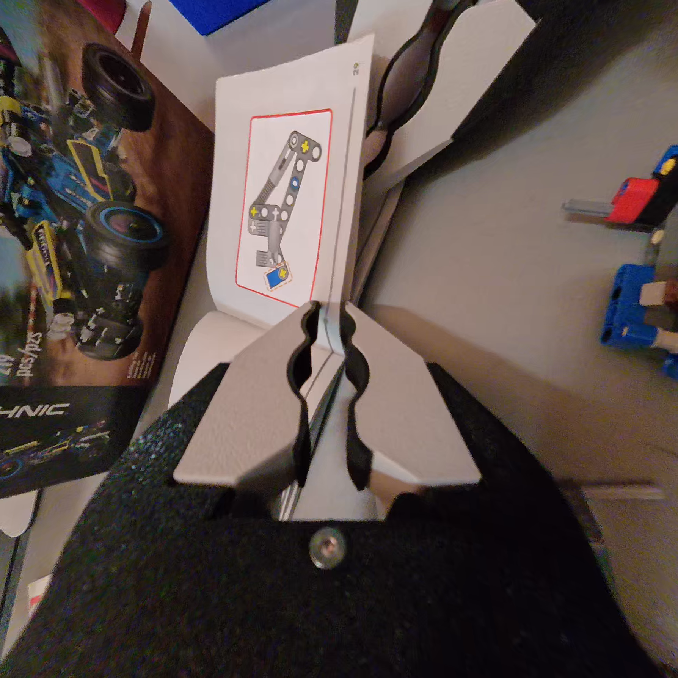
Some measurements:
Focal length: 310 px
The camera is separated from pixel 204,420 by 3.0 in.
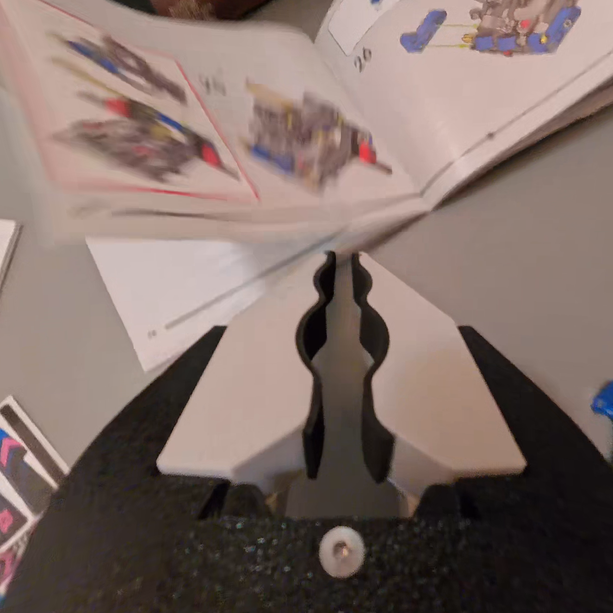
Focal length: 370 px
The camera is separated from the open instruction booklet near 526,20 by 5.3 in.
